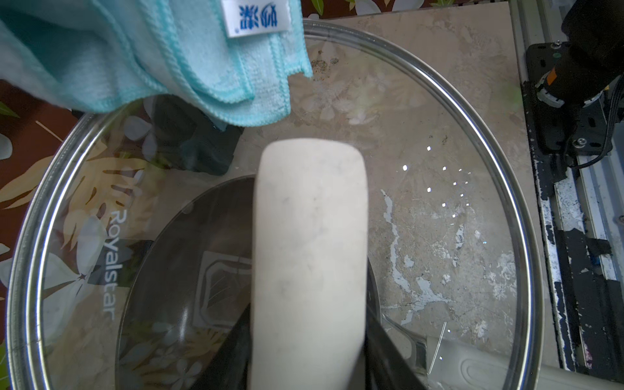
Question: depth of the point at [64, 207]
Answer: Somewhere near 12.6 cm.

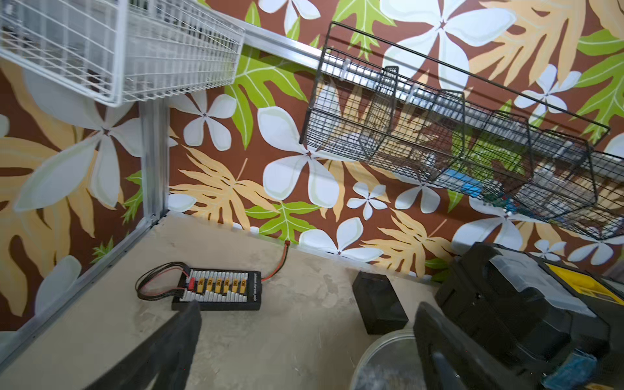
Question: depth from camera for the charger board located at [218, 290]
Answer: About 37.7 cm from the camera.

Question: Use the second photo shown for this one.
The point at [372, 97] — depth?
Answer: 42.7 cm from the camera.

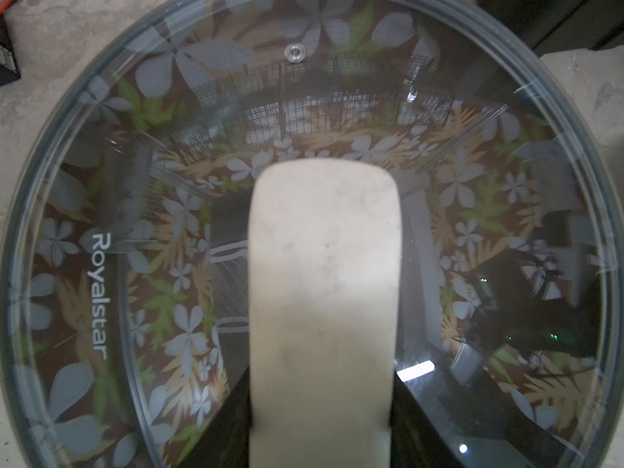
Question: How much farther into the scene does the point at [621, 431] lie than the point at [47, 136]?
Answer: The point at [621, 431] is 8.5 cm farther back.

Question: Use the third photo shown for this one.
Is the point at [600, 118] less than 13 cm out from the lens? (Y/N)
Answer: N.

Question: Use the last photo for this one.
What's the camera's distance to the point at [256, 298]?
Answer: Depth: 7.1 cm.

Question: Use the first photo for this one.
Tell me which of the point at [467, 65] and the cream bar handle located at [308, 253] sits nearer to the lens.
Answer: The cream bar handle located at [308, 253] is closer to the camera.

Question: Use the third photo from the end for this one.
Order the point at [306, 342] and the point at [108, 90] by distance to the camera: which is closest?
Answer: The point at [306, 342] is closest.

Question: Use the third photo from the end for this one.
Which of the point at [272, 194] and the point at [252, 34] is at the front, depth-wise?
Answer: It's the point at [272, 194].

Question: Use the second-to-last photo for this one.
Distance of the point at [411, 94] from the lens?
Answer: Roughly 39.6 cm from the viewpoint.

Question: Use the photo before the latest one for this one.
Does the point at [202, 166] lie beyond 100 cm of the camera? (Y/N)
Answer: N.

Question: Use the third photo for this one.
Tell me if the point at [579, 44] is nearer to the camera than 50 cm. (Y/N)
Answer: Y.

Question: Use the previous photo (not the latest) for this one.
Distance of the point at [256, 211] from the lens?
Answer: Close to 55.7 cm.

